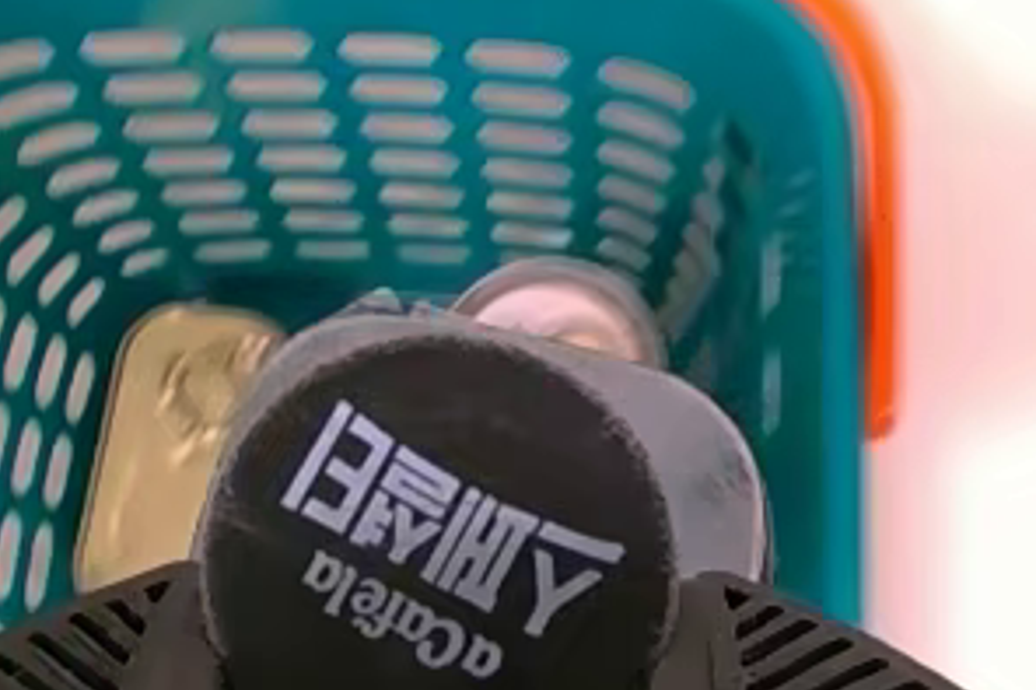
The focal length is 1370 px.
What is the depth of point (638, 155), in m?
0.378
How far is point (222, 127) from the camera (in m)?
0.393
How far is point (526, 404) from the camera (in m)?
0.110
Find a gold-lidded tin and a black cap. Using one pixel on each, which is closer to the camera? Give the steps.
Gold-lidded tin: at (187, 362), depth ~ 43.2 cm
Black cap: at (439, 551), depth ~ 10.8 cm
Compare the depths: 10.8 < 43.2
Closer: black cap
